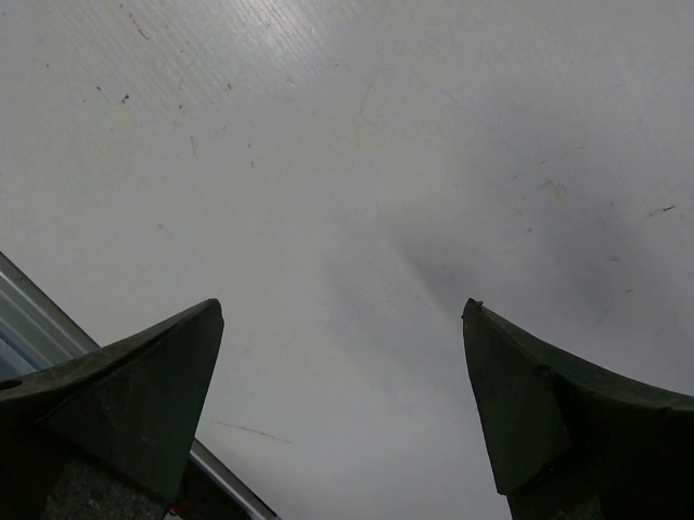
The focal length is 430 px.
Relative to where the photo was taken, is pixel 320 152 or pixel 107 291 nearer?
pixel 320 152

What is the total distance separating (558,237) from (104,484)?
201 millimetres

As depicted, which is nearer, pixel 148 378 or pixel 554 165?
pixel 148 378

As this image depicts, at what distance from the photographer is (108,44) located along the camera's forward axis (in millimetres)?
215

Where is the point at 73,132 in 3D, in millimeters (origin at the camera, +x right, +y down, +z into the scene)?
(-165, -73, 246)

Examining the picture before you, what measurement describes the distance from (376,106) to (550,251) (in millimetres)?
111

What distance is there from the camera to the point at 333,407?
0.304 m

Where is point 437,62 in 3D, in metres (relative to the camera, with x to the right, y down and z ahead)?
(0.035, -0.085, 0.183)

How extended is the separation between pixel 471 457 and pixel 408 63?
0.838 feet

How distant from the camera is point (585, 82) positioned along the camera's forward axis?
0.174 metres

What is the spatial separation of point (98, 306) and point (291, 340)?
15.3cm

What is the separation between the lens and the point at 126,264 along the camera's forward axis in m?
0.286

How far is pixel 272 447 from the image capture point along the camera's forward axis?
0.345m

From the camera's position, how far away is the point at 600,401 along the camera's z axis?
0.066 meters

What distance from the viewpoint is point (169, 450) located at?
109mm

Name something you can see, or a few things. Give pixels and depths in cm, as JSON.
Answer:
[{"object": "white table", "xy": [358, 130], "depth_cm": 20.6}]

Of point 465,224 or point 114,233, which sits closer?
point 465,224

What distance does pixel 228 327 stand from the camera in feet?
0.955
